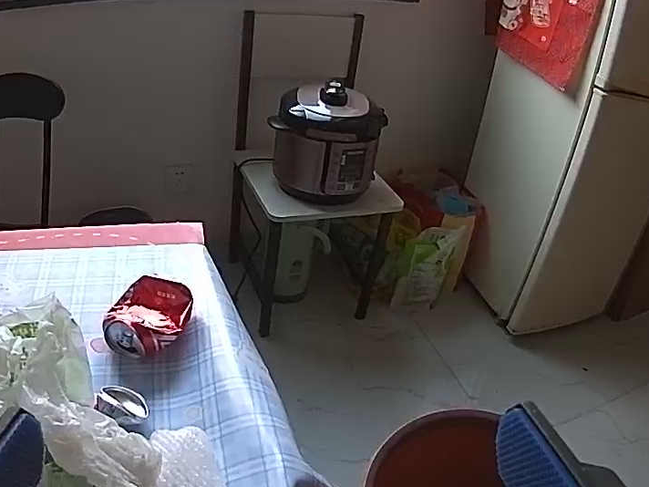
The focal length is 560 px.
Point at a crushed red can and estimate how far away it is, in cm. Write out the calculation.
Pixel: (149, 318)
Edges: (117, 351), (180, 283)
Apparent size = sqrt((180 - 117)^2 + (351 - 283)^2) = 93 px
Real size ≈ 10.4 cm
Distance = focal length * real size / apparent size = 560 * 10.4 / 93 = 62.6 cm
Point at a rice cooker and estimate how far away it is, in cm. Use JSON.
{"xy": [325, 125], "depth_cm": 131.5}
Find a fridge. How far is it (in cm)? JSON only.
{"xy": [569, 170], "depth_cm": 136.9}
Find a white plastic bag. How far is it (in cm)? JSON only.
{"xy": [32, 364], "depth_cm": 34.8}
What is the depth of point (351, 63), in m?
1.640
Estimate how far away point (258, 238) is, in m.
1.635
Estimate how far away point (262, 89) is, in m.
1.625
